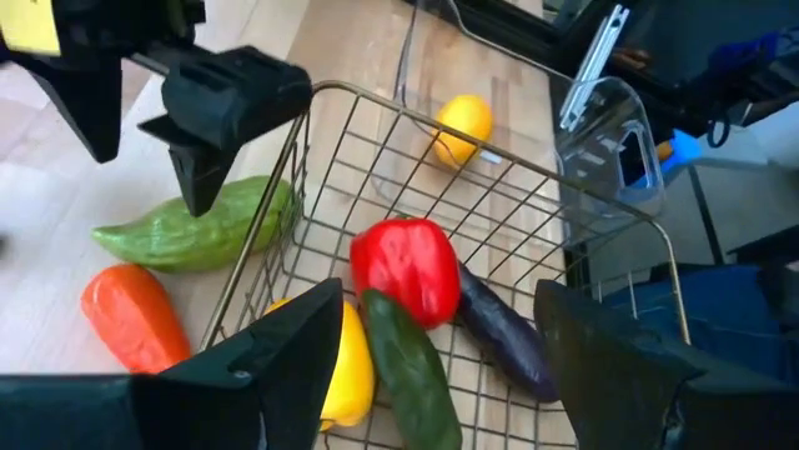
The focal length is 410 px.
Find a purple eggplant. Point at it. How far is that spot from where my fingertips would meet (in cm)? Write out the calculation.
Where the fingertips would meet: at (440, 299), depth ≈ 11.0 cm
Purple eggplant: at (507, 336), depth ≈ 32.2 cm
Ahead = object depth - fingertip depth = 32.2 - 11.0 = 21.2 cm
Right of the fingertips ≈ 7.3 cm
Down from the fingertips ≈ 6.7 cm
Straight-line distance = √(ahead² + right² + down²) = √(21.2² + 7.3² + 6.7²) = 23.4 cm
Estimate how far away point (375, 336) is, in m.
0.236
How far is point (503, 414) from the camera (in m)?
0.318
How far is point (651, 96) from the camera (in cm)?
62.3
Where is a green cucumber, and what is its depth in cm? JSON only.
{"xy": [412, 374], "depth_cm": 23.4}
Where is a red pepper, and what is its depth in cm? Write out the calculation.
Pixel: (406, 265)
Opposite edges: (352, 277), (458, 270)
Size in the image = √((458 - 352)² + (277 - 270)²) = 106 px
Physical size ≈ 7.3 cm
Depth = focal length × physical size / size in the image = 410 × 7.3 / 106 = 28.2 cm
